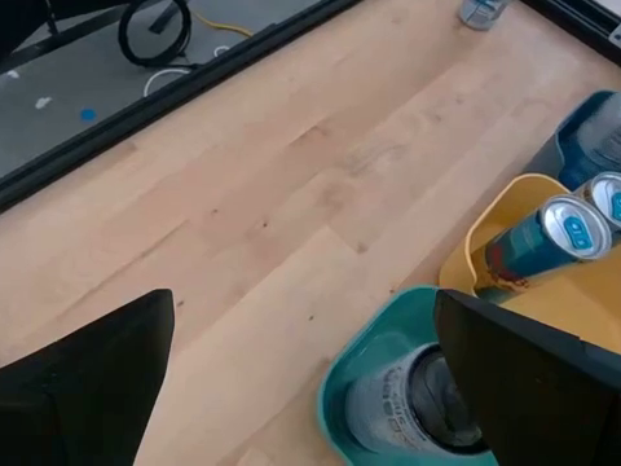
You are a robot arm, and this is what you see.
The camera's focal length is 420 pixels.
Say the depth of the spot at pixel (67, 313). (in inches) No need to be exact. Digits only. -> 13
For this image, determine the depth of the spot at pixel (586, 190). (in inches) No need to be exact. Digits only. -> 13
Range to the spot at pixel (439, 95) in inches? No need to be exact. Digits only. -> 21
